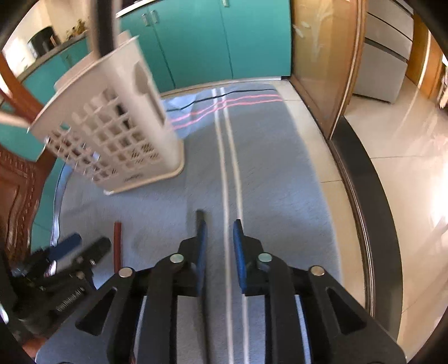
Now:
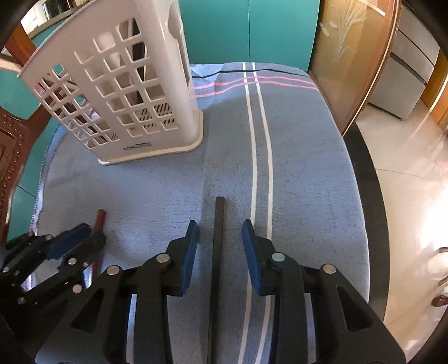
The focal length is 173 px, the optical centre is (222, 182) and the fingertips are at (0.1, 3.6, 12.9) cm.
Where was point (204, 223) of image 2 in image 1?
[188, 233]
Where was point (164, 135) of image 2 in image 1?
[152, 166]
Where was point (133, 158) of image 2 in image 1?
[132, 187]
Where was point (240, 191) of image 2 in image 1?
[215, 203]
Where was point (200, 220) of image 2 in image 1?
[185, 230]
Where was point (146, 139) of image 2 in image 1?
[138, 171]
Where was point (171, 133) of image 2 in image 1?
[156, 164]
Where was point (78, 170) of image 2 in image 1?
[87, 201]
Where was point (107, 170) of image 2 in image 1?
[111, 199]
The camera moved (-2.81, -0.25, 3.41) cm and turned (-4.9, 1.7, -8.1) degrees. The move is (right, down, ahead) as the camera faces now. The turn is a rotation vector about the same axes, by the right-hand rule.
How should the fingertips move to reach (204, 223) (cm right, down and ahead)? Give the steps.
Same point in image 1: (188, 233)
Lens distortion: small
Without the rotation = (188, 233) rotated by (4.9, -1.7, 8.1) degrees = (178, 212)
Parallax in x = 178 - 204 = -26 px
Pixels from centre = 178 - 222 = -44 px
Depth = (focal length · move right - pixels from centre · move ahead) / parallax = (173 · (-2.81) - (-44) · 3.41) / (-26) = (-486.13 - (-150.04)) / (-26) = -336.09 / (-26) = 12.9 cm
Right of the camera ≈ -1.4 cm
Down from the camera ≈ 3.2 cm
Offset = (right, down, depth) - fingertips = (-1.4, 3.2, 12.9) - (0.1, 3.6, 12.9) = (-1.5, -0.4, 0.0) cm
Between the fingers? yes
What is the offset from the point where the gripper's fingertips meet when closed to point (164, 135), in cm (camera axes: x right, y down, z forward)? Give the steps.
Same point in image 1: (152, 166)
Lens distortion: too large to triangulate
Estimated depth ≈ 14.0 cm
Right of the camera ≈ -5.0 cm
Down from the camera ≈ -4.1 cm
Offset = (right, down, depth) - fingertips = (-5.0, -4.1, 14.0) - (0.1, 3.6, 12.9) = (-5.1, -7.7, 1.1) cm
Between the fingers? no
